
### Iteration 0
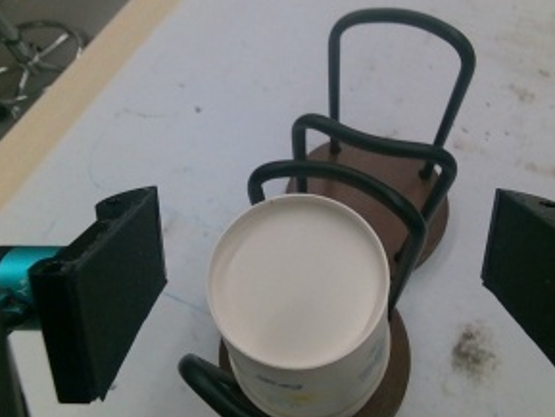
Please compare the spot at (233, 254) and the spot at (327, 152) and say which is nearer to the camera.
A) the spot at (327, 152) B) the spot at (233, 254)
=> B) the spot at (233, 254)
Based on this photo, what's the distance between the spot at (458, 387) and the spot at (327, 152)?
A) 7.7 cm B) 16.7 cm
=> B) 16.7 cm
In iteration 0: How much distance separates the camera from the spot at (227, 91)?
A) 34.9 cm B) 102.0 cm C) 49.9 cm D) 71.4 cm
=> A) 34.9 cm

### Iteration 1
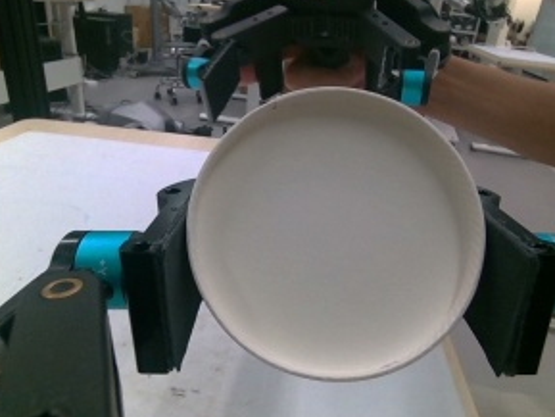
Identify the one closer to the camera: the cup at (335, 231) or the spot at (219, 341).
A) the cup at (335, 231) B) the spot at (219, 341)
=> A) the cup at (335, 231)
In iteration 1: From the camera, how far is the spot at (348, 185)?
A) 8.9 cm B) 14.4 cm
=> A) 8.9 cm
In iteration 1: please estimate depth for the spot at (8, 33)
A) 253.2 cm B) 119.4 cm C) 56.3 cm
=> B) 119.4 cm
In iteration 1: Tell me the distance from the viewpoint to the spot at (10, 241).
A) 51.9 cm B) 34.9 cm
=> B) 34.9 cm
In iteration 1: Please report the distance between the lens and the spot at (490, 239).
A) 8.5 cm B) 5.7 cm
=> A) 8.5 cm
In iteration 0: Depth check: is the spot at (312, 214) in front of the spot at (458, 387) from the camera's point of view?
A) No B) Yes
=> B) Yes
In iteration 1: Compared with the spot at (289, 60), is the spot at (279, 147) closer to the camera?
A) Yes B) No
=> A) Yes
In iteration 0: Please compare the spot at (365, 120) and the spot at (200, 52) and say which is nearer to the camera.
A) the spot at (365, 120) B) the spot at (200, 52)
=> A) the spot at (365, 120)
